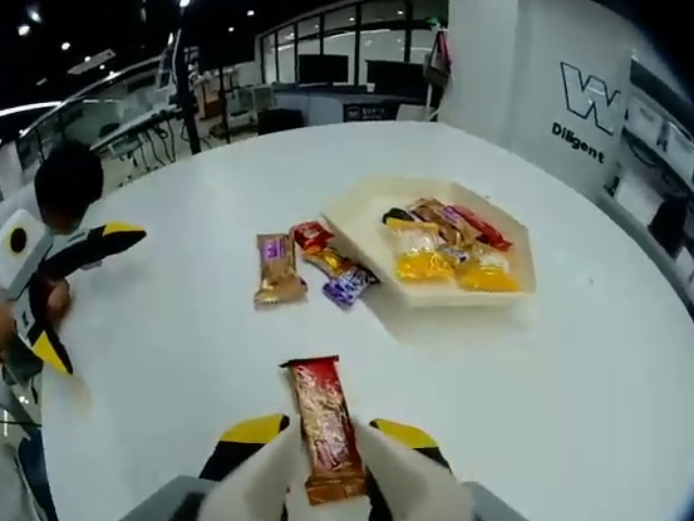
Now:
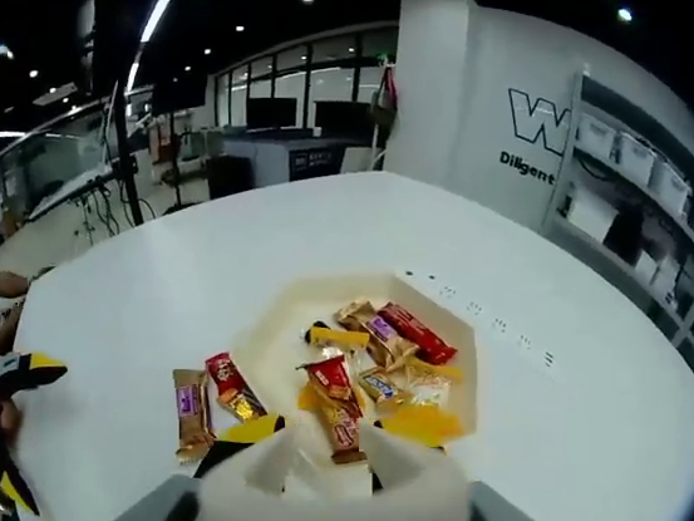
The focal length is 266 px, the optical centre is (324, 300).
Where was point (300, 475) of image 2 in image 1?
[381, 319]
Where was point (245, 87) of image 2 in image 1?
[292, 46]
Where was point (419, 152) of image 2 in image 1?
[472, 115]
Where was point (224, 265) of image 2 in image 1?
[299, 172]
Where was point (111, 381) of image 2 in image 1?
[186, 252]
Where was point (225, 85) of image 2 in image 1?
[271, 45]
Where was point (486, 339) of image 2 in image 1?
[537, 251]
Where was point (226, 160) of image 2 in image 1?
[278, 112]
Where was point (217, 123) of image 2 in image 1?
[264, 81]
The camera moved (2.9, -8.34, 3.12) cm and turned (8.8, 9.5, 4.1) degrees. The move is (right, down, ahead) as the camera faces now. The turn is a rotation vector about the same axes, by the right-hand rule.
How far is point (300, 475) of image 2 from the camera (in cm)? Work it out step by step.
Match in image 1: (381, 319)
Lens distortion: too large to triangulate
Estimated depth ≈ 15.9 cm
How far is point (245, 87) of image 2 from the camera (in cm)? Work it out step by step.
Match in image 1: (292, 46)
Lens distortion: too large to triangulate
Estimated depth ≈ 378.9 cm
